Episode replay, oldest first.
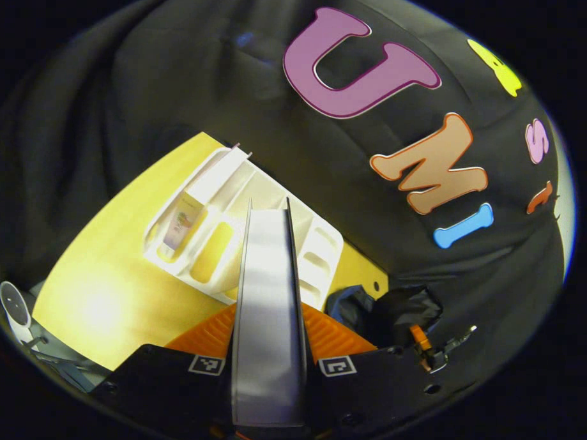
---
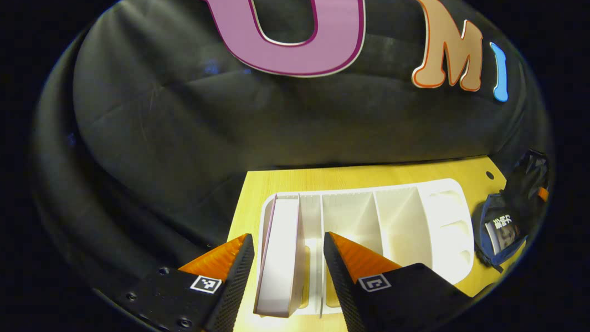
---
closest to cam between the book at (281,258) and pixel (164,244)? the book at (281,258)
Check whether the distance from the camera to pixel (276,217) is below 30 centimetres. yes
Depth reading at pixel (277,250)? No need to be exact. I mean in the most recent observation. 13 centimetres
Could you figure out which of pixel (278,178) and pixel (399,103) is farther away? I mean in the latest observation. pixel (278,178)
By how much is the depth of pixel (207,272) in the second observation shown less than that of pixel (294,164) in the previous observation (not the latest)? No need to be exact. 44 centimetres
